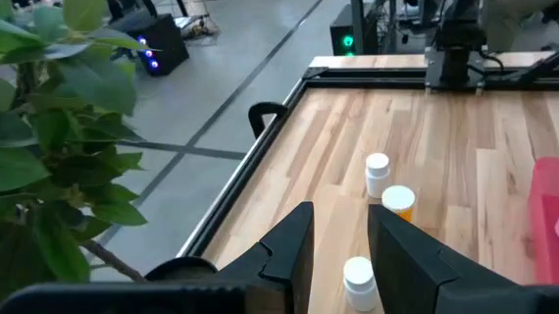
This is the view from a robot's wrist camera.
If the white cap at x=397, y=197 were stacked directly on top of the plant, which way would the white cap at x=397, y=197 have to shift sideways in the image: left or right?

left

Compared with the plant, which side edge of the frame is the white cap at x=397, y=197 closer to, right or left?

right

